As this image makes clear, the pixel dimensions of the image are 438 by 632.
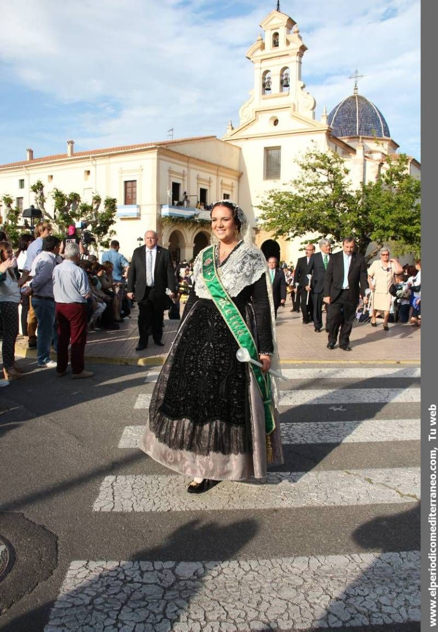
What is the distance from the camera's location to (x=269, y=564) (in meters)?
2.88

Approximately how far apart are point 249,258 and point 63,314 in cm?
399

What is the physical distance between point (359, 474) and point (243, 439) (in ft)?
3.65

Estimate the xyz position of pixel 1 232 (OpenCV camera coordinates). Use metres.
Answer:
(-3.42, -1.31, 8.58)

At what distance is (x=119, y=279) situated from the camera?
14.0 metres

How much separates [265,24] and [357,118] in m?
15.8

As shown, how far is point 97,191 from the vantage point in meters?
43.8

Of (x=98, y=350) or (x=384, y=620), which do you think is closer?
(x=384, y=620)

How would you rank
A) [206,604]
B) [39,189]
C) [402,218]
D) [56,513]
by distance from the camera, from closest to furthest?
1. [206,604]
2. [56,513]
3. [402,218]
4. [39,189]

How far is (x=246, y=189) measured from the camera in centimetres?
4800

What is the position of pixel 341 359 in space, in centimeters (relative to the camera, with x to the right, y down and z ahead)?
(194, 69, 865)

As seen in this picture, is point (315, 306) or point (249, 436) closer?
point (249, 436)

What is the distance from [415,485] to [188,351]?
6.23 feet

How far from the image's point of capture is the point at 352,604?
101 inches

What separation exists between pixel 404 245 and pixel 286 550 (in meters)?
29.2

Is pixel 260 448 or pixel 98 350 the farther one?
pixel 98 350

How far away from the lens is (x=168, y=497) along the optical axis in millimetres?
3678

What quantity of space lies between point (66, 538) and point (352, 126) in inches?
2337

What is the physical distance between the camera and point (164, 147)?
40.5 metres

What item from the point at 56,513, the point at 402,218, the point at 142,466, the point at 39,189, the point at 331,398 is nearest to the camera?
the point at 56,513

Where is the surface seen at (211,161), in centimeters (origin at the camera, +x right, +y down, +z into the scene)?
(-61, -1274, 4500)

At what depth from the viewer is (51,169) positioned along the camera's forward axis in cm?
4759

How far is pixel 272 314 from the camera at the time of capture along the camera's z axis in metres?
3.86
